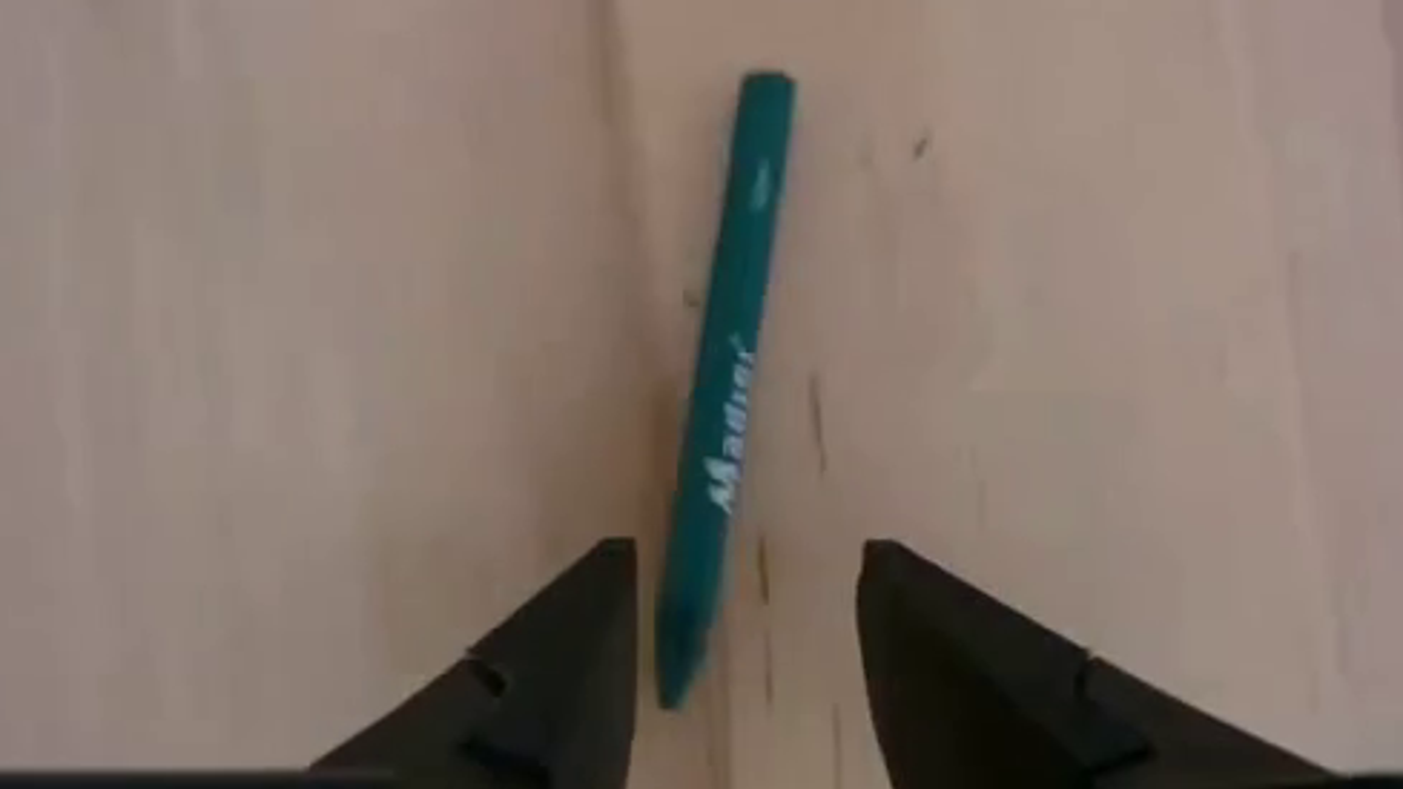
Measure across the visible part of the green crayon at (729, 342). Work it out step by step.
True size: about 8.9 cm
Opposite edges: (673, 708), (771, 73)
Apparent size = sqrt((771 - 673)^2 + (708 - 73)^2) = 643 px
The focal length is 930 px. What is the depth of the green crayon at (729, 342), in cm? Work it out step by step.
Depth = focal length * true size / apparent size = 930 * 8.9 / 643 = 12.9 cm
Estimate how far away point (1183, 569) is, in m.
0.13
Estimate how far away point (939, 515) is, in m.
0.13
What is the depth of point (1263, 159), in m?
0.14
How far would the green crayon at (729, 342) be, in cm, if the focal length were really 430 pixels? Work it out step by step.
Depth = focal length * true size / apparent size = 430 * 8.9 / 643 = 6.0 cm
